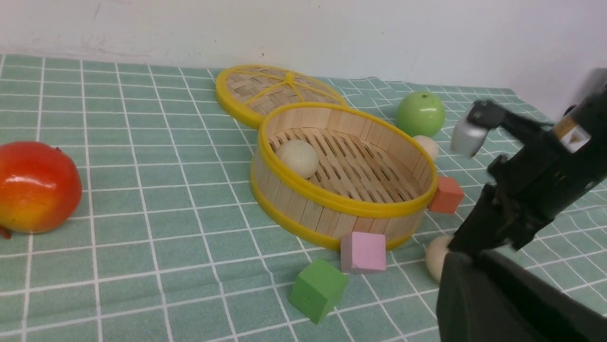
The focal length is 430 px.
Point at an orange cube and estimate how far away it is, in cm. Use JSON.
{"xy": [445, 195], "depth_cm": 54.8}
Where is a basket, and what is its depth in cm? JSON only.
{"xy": [331, 199], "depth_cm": 42.0}
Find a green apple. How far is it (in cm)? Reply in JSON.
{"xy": [419, 114], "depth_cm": 69.5}
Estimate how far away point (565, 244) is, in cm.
57.5
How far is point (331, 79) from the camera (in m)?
0.847
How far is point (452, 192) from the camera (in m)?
0.547
